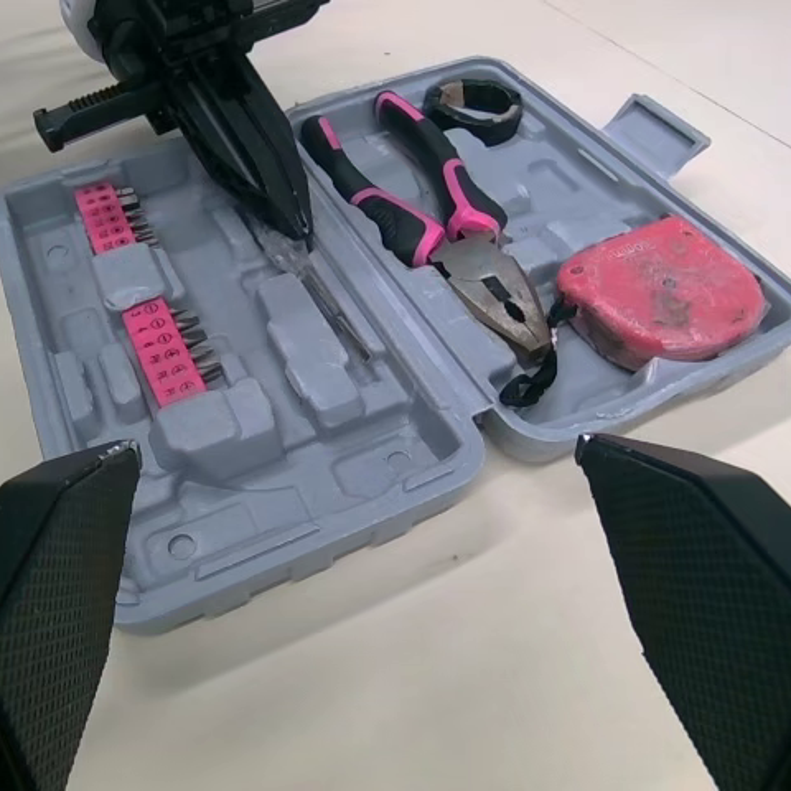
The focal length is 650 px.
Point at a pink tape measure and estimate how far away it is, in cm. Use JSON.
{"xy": [656, 289], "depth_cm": 22.9}
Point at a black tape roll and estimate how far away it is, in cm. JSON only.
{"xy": [477, 109], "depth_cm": 31.7}
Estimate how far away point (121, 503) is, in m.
0.094
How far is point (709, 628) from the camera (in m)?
0.071
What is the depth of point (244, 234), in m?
0.263
